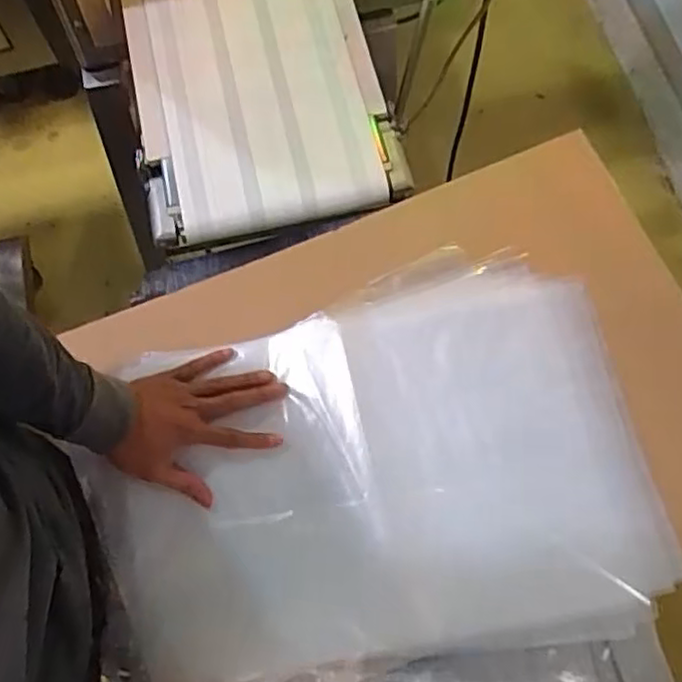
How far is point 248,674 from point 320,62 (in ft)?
2.137

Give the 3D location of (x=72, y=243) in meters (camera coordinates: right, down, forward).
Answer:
(-0.608, -0.222, 1.464)

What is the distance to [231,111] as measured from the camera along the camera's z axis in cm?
76.2

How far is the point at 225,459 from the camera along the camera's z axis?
2.069 ft

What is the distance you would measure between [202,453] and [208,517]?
0.058 metres

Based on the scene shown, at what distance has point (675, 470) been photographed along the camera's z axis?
2.219 ft

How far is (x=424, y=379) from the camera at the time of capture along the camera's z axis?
0.664 meters

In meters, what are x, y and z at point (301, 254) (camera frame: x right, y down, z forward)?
(-0.048, -0.100, 0.770)

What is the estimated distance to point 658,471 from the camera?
0.684m

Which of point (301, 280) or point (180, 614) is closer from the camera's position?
point (180, 614)

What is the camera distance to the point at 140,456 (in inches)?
24.12

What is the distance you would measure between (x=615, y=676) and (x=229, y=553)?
13.36 inches

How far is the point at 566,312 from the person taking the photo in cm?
67.1

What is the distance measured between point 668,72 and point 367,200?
109.6cm

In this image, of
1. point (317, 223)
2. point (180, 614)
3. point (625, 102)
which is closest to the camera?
point (180, 614)

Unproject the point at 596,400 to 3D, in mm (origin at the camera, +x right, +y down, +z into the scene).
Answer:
(227, 52, 648)

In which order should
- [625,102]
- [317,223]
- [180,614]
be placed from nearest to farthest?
[180,614] → [317,223] → [625,102]

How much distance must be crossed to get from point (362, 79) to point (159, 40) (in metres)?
0.246

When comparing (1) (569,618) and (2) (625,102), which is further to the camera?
(2) (625,102)

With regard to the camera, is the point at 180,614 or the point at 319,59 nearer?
the point at 180,614

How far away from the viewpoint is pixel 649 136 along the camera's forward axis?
1.565m

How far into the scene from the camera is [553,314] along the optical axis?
0.673m

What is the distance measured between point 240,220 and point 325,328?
0.160 metres
